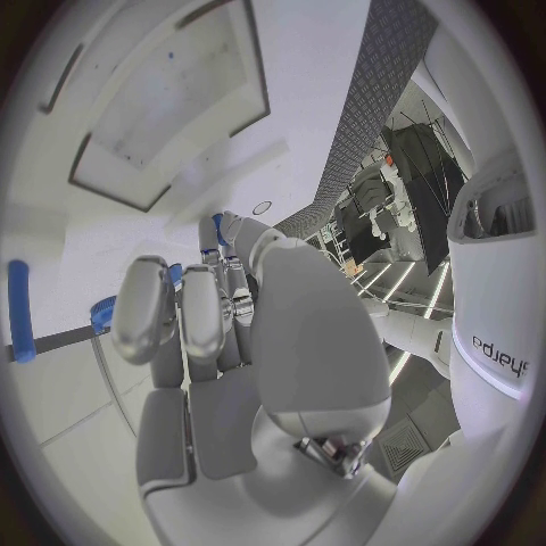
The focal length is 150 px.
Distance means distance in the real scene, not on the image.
From pixel (349, 170), how far is pixel (164, 183)?
Around 26.5 centimeters
From where the camera stands, is pixel (386, 330) or pixel (366, 130) closer?
Pixel (366, 130)
For pixel (287, 151) and pixel (195, 152), how much farther from the camera is the first?
Around 5.2 centimeters
Which sits closer to the camera, pixel (164, 183) or pixel (373, 134), in this frame?
Pixel (164, 183)
If I'm looking through this camera, how far away is pixel (349, 170)?
Around 21.5 centimeters
How much is the distance from pixel (195, 152) to pixel (373, 134)?
Around 21.0 centimeters
Can you measure pixel (287, 151) to pixel (386, 330)?
Around 47.3 centimeters
